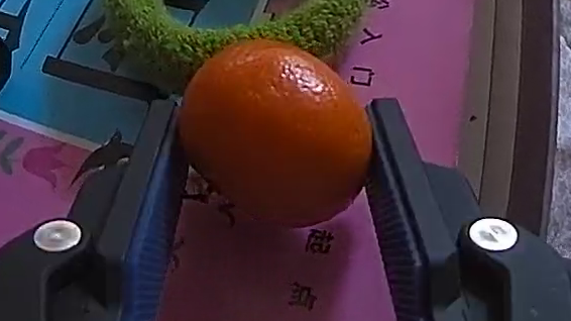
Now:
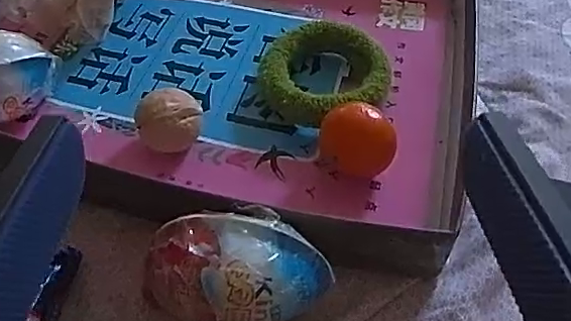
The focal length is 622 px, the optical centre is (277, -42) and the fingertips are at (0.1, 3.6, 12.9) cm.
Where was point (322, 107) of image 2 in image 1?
[198, 57]
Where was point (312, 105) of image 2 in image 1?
[179, 51]
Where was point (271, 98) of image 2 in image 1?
[116, 28]
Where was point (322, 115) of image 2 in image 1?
[200, 74]
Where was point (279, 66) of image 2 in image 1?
out of view
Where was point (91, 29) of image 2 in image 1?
out of view
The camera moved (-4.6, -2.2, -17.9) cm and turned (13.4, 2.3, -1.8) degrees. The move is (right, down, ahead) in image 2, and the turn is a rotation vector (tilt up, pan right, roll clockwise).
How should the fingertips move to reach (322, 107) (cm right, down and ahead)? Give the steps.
Same point in image 1: (198, 57)
Lens distortion: small
Corrected for the turn = (198, 57) rotated by (-13.4, -2.3, 1.8) degrees = (160, 213)
Parallax in x = 160 - 322 = -162 px
Pixels from centre = 160 - 277 = -117 px
Depth = (focal length · move right - pixels from centre · move ahead) / parallax = (622 · (-4.6) - (-117) · (-17.9)) / (-162) = (-2861.2 - 2094.3) / (-162) = -4955.5 / (-162) = 30.6 cm
Right of the camera ≈ 2.2 cm
Down from the camera ≈ 7.5 cm
Offset = (right, down, depth) - fingertips = (2.2, 7.5, 30.6) - (0.1, 3.6, 12.9) = (2.1, 3.9, 17.7) cm
Would closing now pinch that exact spot? no
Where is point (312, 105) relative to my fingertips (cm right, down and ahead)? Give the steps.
Same point in image 1: (179, 51)
Lens distortion: small
Corrected for the turn = (179, 51) rotated by (-13.4, -2.3, 1.8) degrees = (140, 206)
Parallax in x = 140 - 312 = -172 px
Pixels from centre = 140 - 277 = -137 px
Depth = (focal length · move right - pixels from centre · move ahead) / parallax = (622 · (-4.6) - (-137) · (-17.9)) / (-172) = (-2861.2 - 2452.3) / (-172) = -5313.5 / (-172) = 30.9 cm
Right of the camera = (x - centre x) · depth / focal length = (312 - 277) · 30.9 / 622 = 1.7 cm
Down from the camera = (y - centre y) · depth / focal length = (105 - (-42)) · 30.9 / 622 = 7.3 cm
Offset = (right, down, depth) - fingertips = (1.7, 7.3, 30.9) - (0.1, 3.6, 12.9) = (1.6, 3.7, 18.0) cm
Would closing now pinch that exact spot? no
